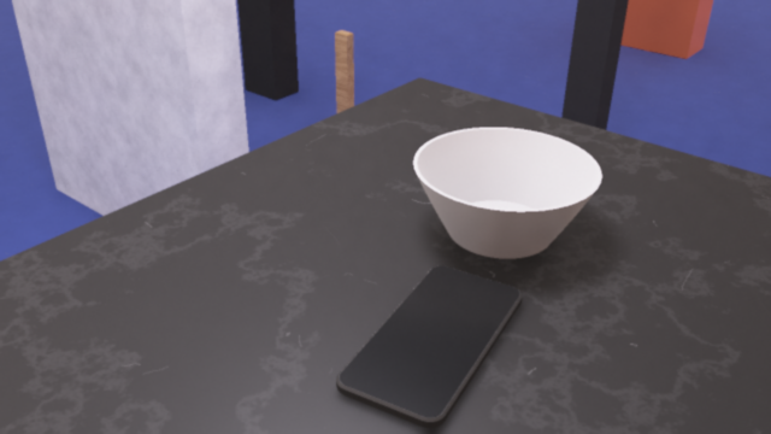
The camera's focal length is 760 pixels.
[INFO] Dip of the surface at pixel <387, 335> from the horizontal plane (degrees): 0
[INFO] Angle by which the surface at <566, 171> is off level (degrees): 64
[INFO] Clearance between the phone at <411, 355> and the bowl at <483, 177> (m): 0.031
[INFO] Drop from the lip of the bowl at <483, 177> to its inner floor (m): 0.058
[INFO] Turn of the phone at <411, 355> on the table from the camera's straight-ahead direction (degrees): 28
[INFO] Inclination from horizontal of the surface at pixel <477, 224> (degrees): 64
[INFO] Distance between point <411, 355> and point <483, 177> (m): 0.237
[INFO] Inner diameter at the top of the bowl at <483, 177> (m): 0.147
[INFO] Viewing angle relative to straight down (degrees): 60
